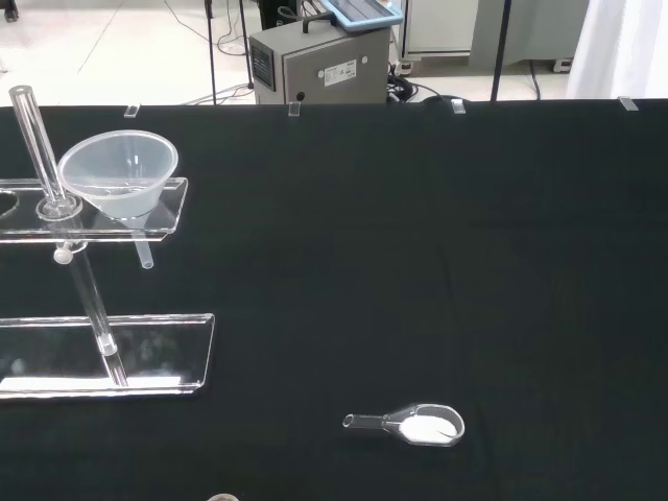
Tell me the distance from the camera to the funnel at column 118, row 172. -> about 526 mm
I need to know if the surface at column 523, row 85 is closer than 1700 mm to the camera. Write 1 for yes and 0 for no. -> 0
What's the camera depth reading for the surface at column 321, row 162? -> about 913 mm
what is distance of the surface at column 352, row 267 to the camera -> about 739 mm
Depth to the surface at column 491, row 209, please. -> about 827 mm
